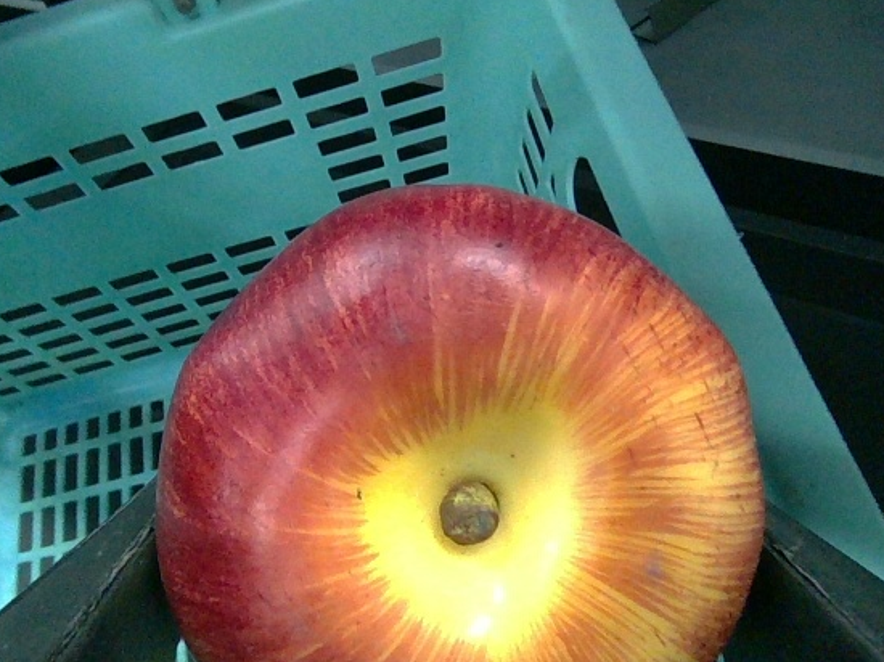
Query: Determine how far the end effector tips are from the apple at (460, 478). Answer in inches. Just the number.
Result: 1.3
